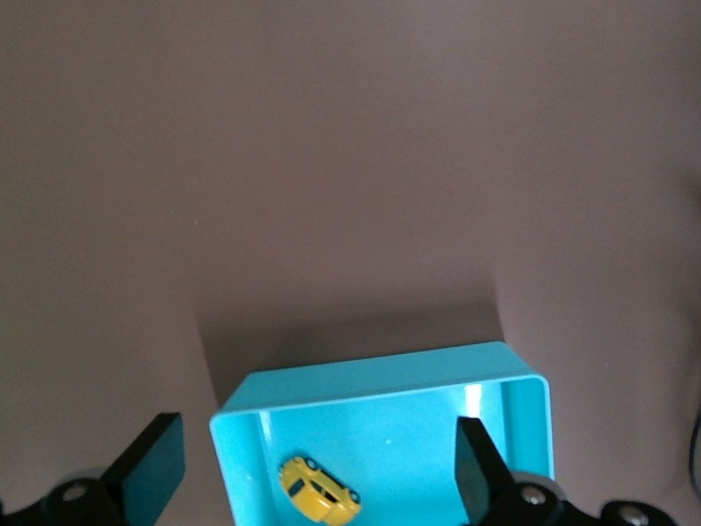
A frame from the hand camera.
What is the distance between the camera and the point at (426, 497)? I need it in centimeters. Roughly 57.8 cm
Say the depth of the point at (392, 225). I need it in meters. Roughly 0.497 m
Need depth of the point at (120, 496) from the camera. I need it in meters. Roughly 0.114 m
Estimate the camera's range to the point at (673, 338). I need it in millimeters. Roughly 519 mm
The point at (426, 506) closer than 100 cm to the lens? Yes
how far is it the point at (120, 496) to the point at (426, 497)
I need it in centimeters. Roughly 54.1 cm
